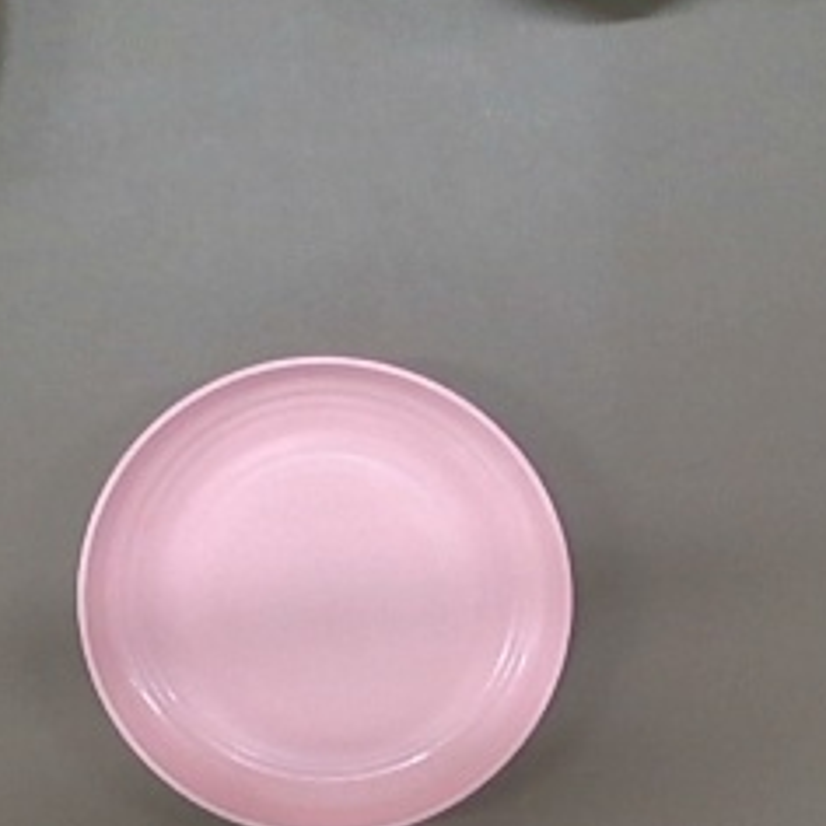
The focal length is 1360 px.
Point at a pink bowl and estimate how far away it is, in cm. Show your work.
Position in the image: (327, 579)
Endpoints: (78, 598), (568, 598)
Span in the image = 568 - 78 = 490 px
Physical span: about 19.7 cm
Distance = focal length * physical span / span in the image = 1360 * 19.7 / 490 = 54.7 cm
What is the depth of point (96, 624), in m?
0.548
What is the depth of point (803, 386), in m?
0.555
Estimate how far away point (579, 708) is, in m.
0.582
